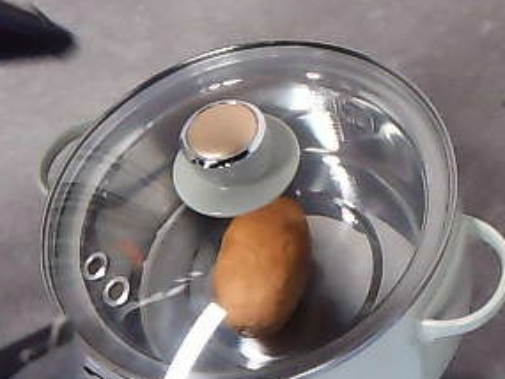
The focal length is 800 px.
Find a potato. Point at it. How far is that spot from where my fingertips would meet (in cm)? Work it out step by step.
Where the fingertips would meet: pixel (362, 341), depth: about 13.4 cm
Potato: pixel (261, 277), depth: about 46.1 cm
Forward = object depth - fingertip depth = 46.1 - 13.4 = 32.7 cm
Right of the fingertips: about -5.9 cm
Down from the fingertips: about 2.6 cm
Distance = sqrt(forward^2 + right^2 + down^2) = sqrt(32.7^2 + (-5.9)^2 + 2.6^2) = 33.3 cm
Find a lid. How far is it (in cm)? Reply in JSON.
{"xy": [133, 225], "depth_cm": 51.9}
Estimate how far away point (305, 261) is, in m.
0.493
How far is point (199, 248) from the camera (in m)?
0.557
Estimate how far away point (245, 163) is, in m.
0.399
